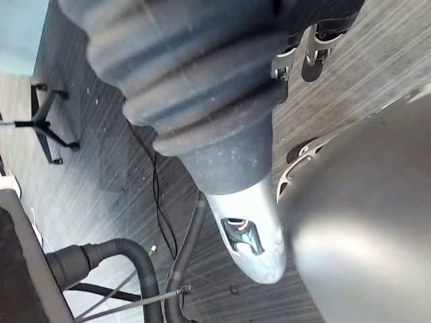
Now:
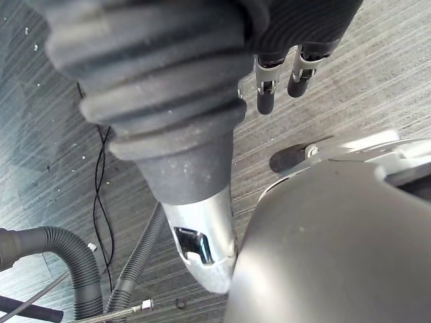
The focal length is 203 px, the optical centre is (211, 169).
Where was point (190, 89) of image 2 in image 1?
moved
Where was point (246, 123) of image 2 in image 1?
hidden
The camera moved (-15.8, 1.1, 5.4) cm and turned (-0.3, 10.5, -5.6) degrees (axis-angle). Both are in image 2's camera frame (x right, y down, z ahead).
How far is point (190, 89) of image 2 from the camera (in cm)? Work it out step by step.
Same point in image 1: it moved, so can't triangulate
Depth by eye ≈ 5.0 cm
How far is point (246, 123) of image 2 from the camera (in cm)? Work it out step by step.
Same point in image 1: hidden, so can't triangulate
Depth by eye ≈ 61.4 cm
